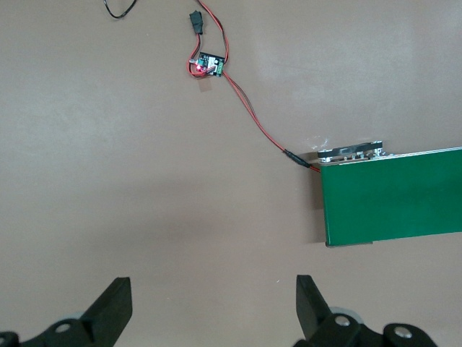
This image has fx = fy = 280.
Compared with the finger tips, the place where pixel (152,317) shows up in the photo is lower.
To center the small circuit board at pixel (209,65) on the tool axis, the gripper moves 0.034 metres left and 0.238 metres up.
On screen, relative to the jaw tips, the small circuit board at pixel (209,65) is higher.
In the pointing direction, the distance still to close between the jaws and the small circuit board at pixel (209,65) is 0.380 metres.
